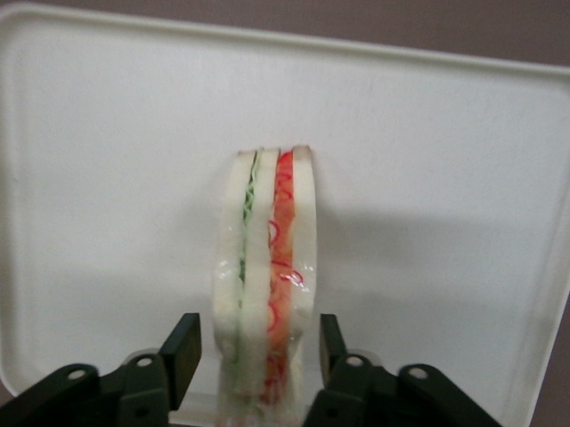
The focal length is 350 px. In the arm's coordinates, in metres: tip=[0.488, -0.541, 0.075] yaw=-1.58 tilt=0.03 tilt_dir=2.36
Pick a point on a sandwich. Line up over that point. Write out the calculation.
Sandwich: at (267, 249)
Where the gripper would land: (261, 328)
Offset right in the image: about 0.003 m
Offset up in the image: about 0.034 m
Image right, in the arm's axes = (cos(yaw), sin(yaw)) = (cos(-1.58), sin(-1.58)) = (-0.009, -1.000)
Image up, in the arm's axes = (-sin(yaw), cos(yaw)) = (1.000, -0.009)
Move = offset right * image right + offset up * image up = 0.003 * (-0.009, -1.000) + 0.034 * (1.000, -0.009) = (0.034, -0.003) m
Goal = tip + move = (0.488, -0.541) + (0.034, -0.003) = (0.522, -0.544) m
Distance to move = sqrt(0.034^2 + (-0.003)^2) = 0.034 m
Lined up already (within 0.02 m)? 0.034 >= 0.02, so no
